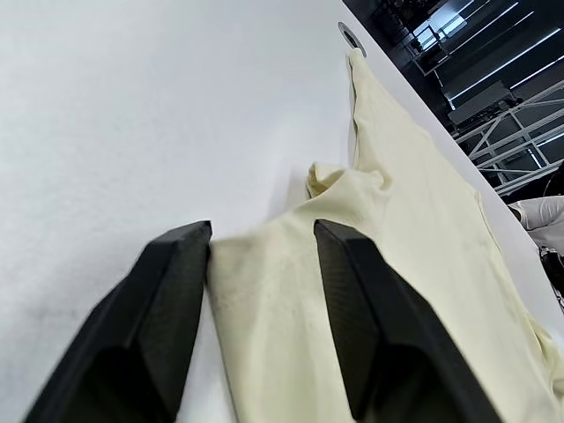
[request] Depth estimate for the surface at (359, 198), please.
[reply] 142 millimetres.
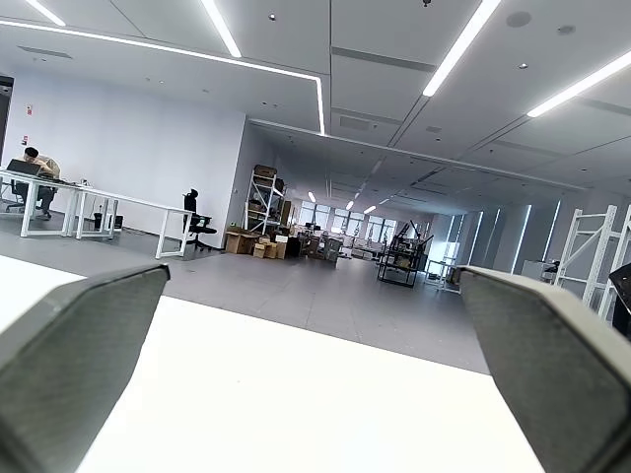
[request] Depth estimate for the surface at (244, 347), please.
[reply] 351 millimetres.
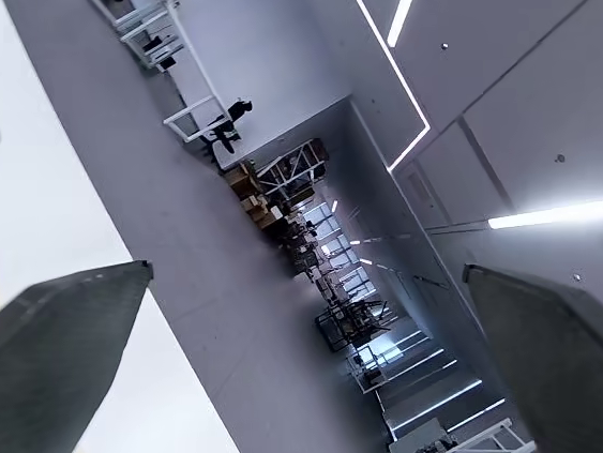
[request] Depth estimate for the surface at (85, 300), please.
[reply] 69 millimetres.
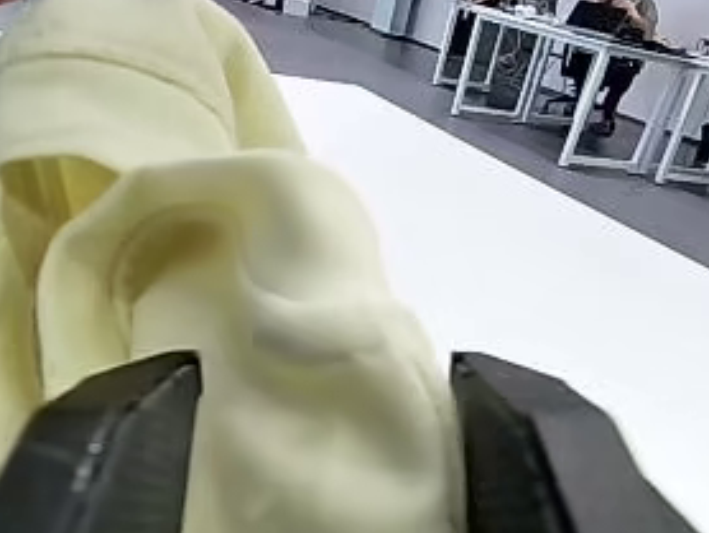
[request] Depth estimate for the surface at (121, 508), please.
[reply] 66 millimetres.
